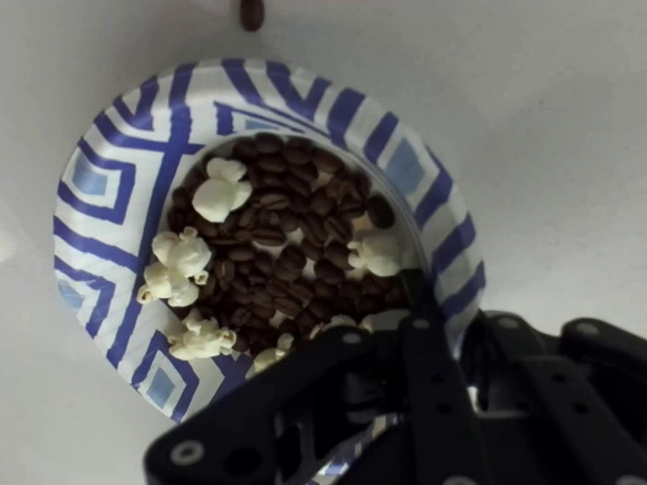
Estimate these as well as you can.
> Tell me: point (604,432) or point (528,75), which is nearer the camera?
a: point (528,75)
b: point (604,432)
b
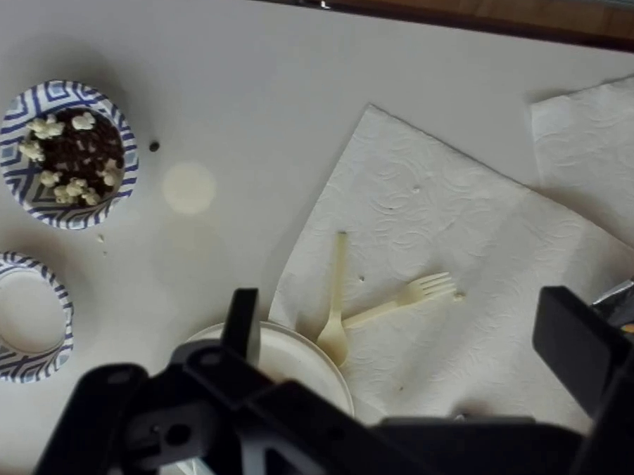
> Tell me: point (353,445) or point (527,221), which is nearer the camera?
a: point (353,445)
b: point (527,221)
a
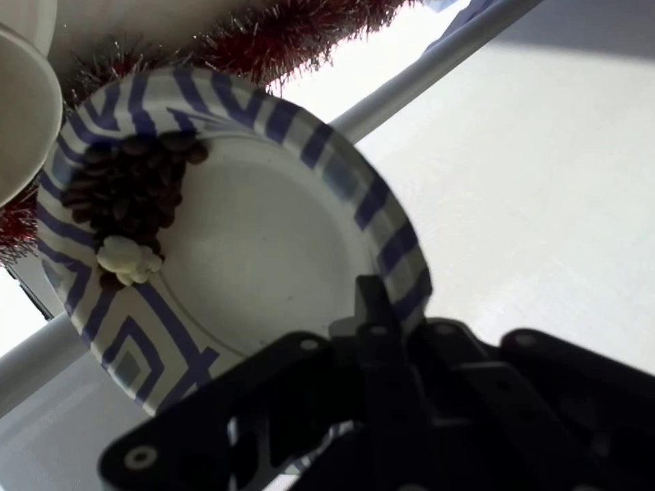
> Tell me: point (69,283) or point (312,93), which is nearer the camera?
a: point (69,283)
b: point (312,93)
a
